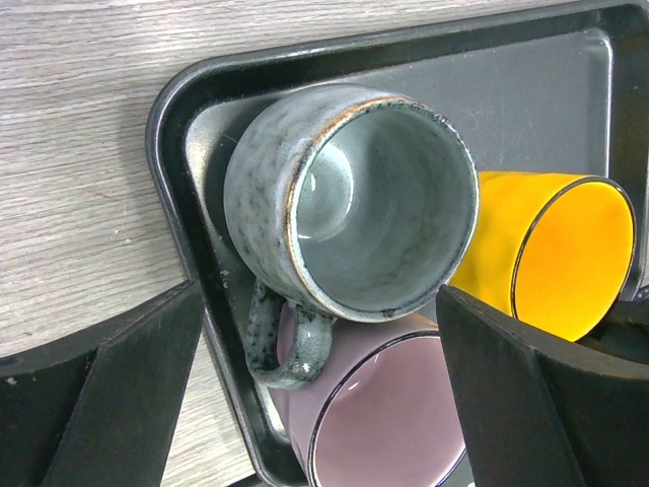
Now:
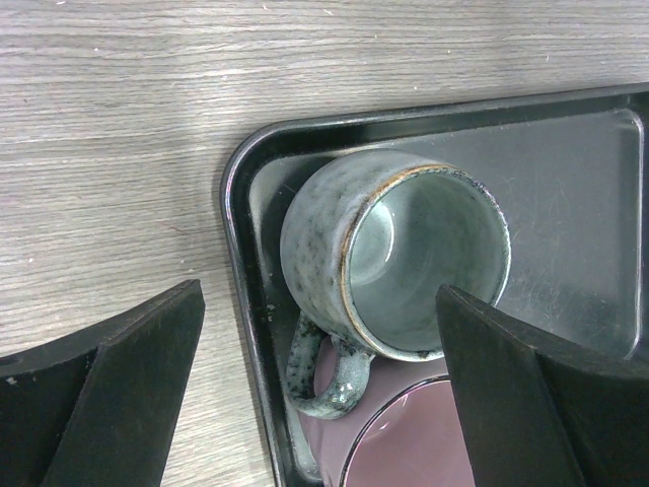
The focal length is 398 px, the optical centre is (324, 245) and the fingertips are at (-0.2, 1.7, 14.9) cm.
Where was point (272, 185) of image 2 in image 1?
[211, 136]
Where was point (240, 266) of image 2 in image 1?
[181, 232]
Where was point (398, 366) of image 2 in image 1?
[363, 327]
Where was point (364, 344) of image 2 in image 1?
[322, 309]
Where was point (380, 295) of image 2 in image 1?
[343, 250]
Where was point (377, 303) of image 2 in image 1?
[341, 259]
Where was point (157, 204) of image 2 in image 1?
[75, 168]
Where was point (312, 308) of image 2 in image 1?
[263, 273]
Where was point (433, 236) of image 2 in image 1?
[395, 182]
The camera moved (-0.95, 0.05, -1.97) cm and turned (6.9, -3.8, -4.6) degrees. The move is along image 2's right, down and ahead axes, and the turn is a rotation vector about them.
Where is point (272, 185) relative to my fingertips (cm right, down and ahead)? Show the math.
Match in image 1: (211, 136)
Lens distortion: small
With the camera's turn undone = (211, 136) rotated by (-6.9, 3.8, 4.6) degrees = (248, 180)
Parallax in x = 248 - 272 = -24 px
Pixels from centre = 248 - 324 = -76 px
Depth = (focal length * move right - pixels from centre * move ahead) / parallax = (398 * (-0.95) - (-76) * (-1.97)) / (-24) = (-378.1 - 149.72) / (-24) = -527.82 / (-24) = 22.0 cm
Right of the camera = (x - centre x) * depth / focal length = (272 - 324) * 22.0 / 398 = -2.9 cm
Down from the camera = (y - centre y) * depth / focal length = (185 - 245) * 22.0 / 398 = -3.3 cm
Offset = (right, down, depth) - fingertips = (-2.9, -3.3, 22.0) - (-0.2, 1.7, 14.9) = (-2.7, -5.0, 7.1) cm
If I closed now, would that point be between the fingertips? no
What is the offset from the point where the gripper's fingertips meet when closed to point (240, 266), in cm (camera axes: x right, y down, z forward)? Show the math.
Match in image 1: (181, 232)
Lens distortion: small
With the camera's turn undone = (181, 232) rotated by (-6.9, 3.8, 4.6) degrees = (210, 270)
Parallax in x = 210 - 240 = -30 px
Pixels from centre = 210 - 324 = -114 px
Depth = (focal length * move right - pixels from centre * move ahead) / parallax = (398 * (-0.95) - (-114) * (-1.97)) / (-30) = (-378.1 - 224.58) / (-30) = -602.68 / (-30) = 20.1 cm
Right of the camera = (x - centre x) * depth / focal length = (240 - 324) * 20.1 / 398 = -4.2 cm
Down from the camera = (y - centre y) * depth / focal length = (266 - 245) * 20.1 / 398 = 1.1 cm
Offset = (right, down, depth) - fingertips = (-4.2, 1.1, 20.1) - (-0.2, 1.7, 14.9) = (-4.0, -0.6, 5.2) cm
If I closed now, would that point be between the fingertips? no
